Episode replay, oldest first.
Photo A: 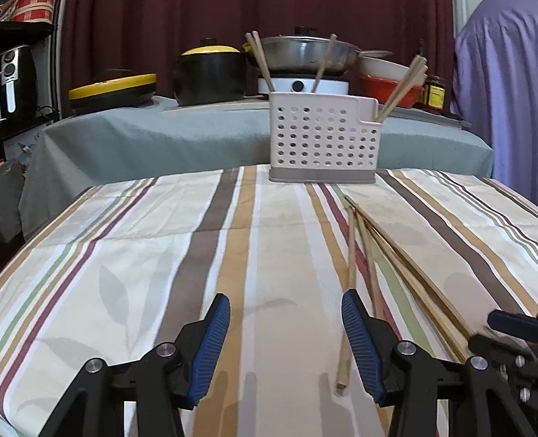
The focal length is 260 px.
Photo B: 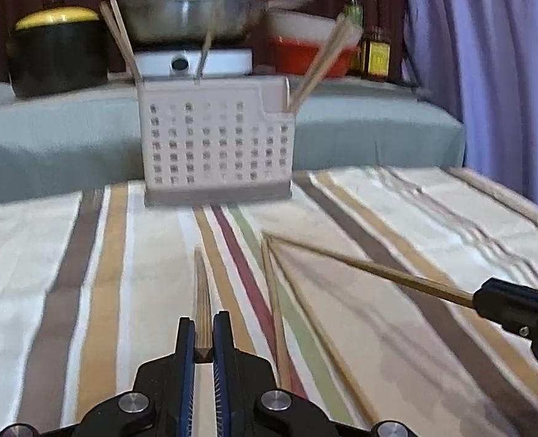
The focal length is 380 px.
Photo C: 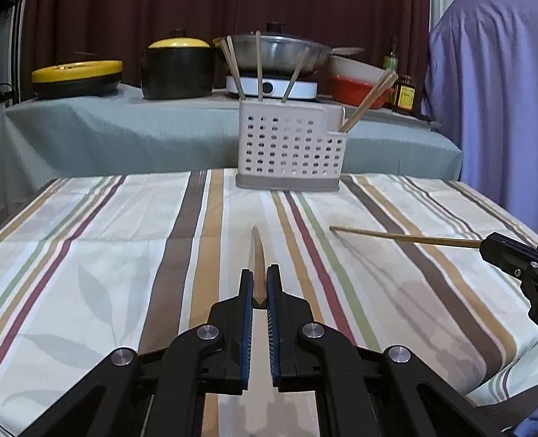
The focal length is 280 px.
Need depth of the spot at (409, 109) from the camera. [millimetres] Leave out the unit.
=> 745
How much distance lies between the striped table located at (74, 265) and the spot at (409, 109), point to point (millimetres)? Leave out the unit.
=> 919
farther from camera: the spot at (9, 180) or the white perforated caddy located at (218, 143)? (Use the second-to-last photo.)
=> spot at (9, 180)
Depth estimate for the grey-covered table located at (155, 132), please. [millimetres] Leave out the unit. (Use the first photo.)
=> 529
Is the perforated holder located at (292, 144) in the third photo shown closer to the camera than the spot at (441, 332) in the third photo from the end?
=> nope
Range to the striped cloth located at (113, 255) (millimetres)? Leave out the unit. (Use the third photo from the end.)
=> 243
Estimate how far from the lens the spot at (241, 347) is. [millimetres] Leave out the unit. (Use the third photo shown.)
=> 72
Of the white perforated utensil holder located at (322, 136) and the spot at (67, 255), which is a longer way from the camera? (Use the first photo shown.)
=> white perforated utensil holder located at (322, 136)
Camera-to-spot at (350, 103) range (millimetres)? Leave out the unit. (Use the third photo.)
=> 726
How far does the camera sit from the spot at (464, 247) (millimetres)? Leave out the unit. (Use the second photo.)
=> 389
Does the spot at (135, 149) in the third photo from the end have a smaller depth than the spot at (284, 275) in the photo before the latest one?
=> nope
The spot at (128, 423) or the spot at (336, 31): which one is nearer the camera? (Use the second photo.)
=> spot at (128, 423)
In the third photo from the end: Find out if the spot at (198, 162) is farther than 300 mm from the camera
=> yep
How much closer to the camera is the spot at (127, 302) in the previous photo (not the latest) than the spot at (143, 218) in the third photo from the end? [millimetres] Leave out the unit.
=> 52
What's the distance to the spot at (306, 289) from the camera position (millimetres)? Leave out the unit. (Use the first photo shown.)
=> 201
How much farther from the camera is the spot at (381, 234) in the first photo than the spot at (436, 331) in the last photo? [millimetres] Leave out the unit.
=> 57
